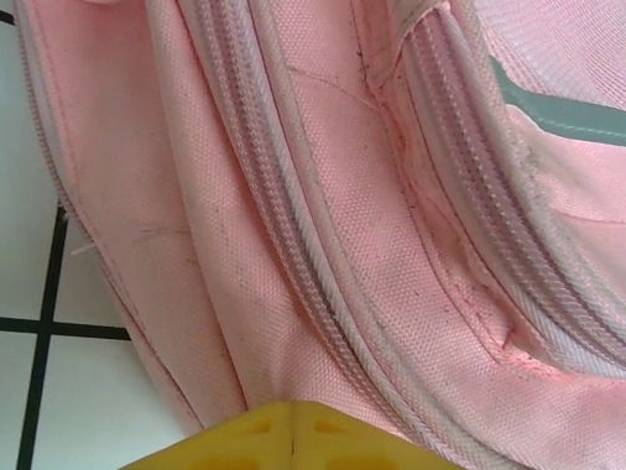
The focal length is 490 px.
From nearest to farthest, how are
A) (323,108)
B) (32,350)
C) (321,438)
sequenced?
(321,438) → (323,108) → (32,350)

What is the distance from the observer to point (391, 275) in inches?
3.84

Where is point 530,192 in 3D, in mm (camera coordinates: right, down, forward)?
(39, -8, 91)

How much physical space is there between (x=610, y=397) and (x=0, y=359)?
16.0cm

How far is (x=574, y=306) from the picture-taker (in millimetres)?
98

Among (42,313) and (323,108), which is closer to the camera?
(323,108)

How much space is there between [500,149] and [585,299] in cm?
3.5

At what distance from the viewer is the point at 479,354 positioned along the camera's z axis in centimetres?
10.3

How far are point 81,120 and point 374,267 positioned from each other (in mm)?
82

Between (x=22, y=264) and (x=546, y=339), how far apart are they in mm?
141

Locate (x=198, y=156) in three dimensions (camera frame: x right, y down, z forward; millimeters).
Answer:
(-21, -14, 90)

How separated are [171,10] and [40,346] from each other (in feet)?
0.343

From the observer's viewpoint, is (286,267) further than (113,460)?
No

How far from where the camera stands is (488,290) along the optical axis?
0.338 feet

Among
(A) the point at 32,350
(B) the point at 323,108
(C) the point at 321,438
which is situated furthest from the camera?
(A) the point at 32,350

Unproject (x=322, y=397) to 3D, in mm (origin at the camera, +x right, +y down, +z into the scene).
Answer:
(2, 30, 91)

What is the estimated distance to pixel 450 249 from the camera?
0.335 feet

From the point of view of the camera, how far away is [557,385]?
4.40 inches

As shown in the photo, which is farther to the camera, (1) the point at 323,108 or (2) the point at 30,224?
(2) the point at 30,224

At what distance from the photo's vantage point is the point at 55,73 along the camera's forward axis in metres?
0.121

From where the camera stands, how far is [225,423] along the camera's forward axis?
8.0 centimetres

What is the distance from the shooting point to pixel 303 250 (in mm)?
89

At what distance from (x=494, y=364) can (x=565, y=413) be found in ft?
0.077
